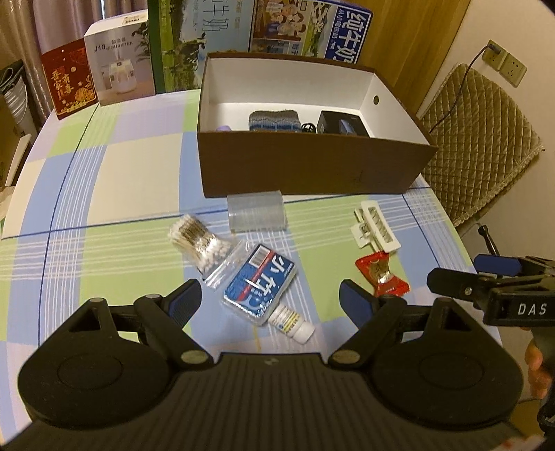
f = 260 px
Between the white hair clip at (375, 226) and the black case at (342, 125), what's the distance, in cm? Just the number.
19.2

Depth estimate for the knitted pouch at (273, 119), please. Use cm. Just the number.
43.0

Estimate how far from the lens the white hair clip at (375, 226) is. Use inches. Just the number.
13.3

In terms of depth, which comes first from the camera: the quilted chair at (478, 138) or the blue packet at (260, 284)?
blue packet

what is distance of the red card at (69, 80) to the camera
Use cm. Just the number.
36.0

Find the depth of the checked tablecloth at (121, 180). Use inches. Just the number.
13.9

